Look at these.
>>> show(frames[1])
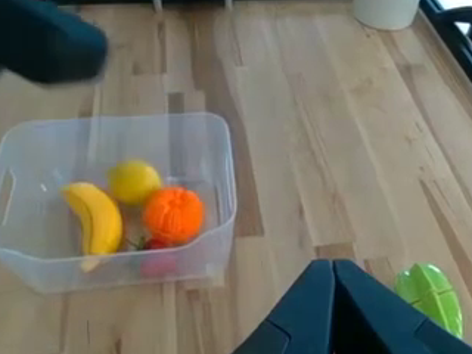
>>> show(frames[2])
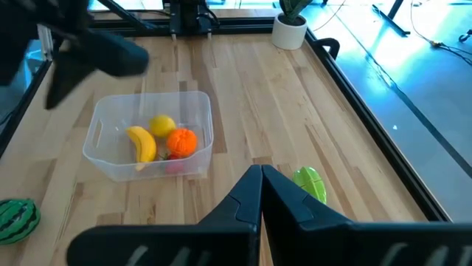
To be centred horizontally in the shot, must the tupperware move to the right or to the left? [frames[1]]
right

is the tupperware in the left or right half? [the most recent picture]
left

